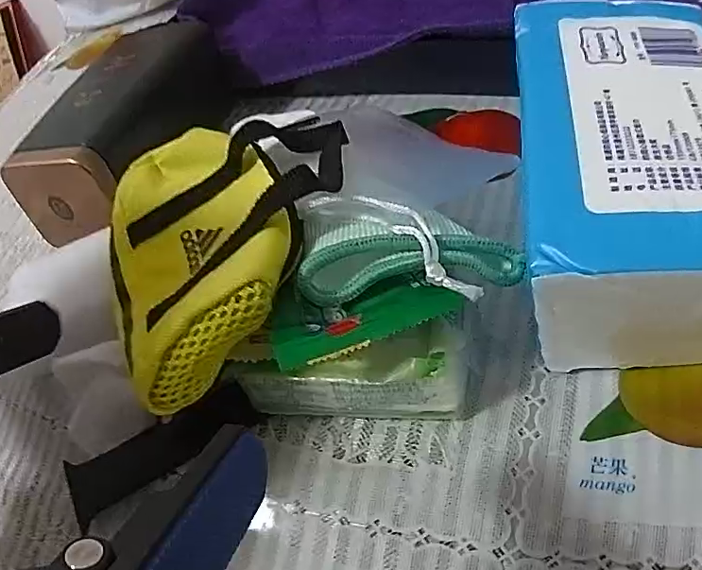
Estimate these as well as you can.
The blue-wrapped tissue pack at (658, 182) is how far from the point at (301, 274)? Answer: Roughly 10.7 cm in a straight line.
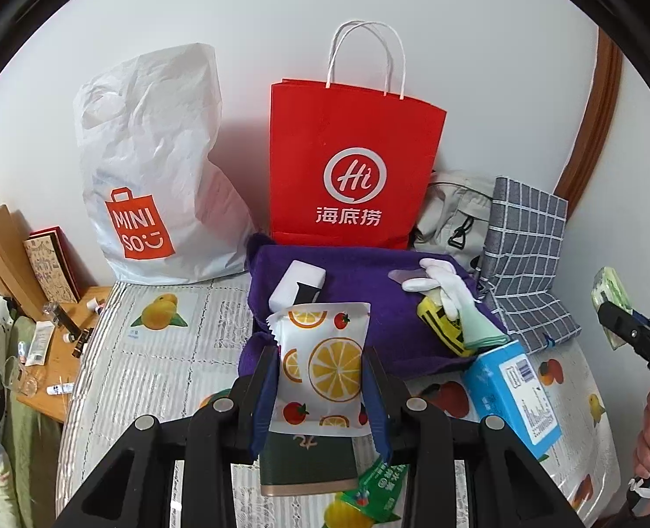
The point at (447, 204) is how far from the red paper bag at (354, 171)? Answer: Roughly 17.4 cm in a straight line.
